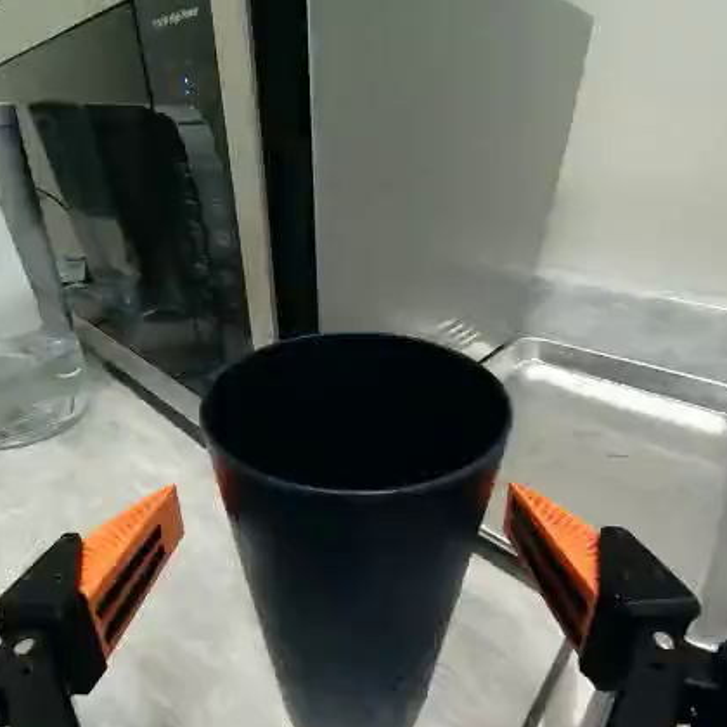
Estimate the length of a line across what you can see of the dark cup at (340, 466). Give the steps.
Real size ≈ 12.7 cm
Endpoints: (275, 670), (382, 335)
Apparent size = √((382 − 275)² + (670 − 335)²) = 352 px
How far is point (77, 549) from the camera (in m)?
0.123
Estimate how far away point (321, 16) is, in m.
0.161
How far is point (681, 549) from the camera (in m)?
0.265
